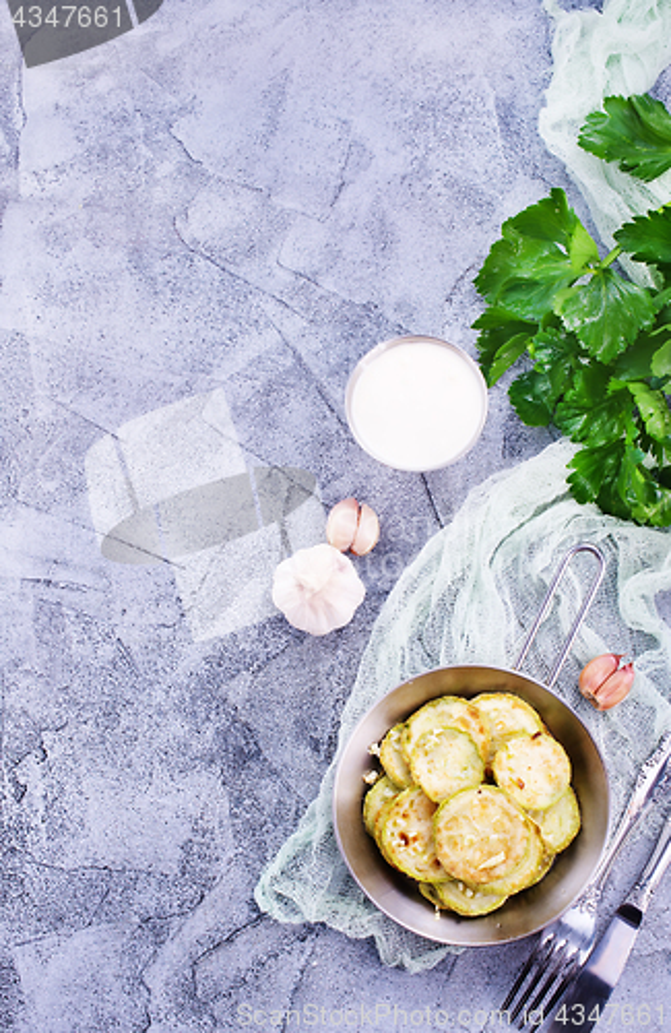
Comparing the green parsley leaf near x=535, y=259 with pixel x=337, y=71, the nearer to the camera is the green parsley leaf near x=535, y=259.
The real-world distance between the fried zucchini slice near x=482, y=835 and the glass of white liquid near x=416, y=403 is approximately 9 inches.
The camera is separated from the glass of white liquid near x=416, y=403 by 26 inches.
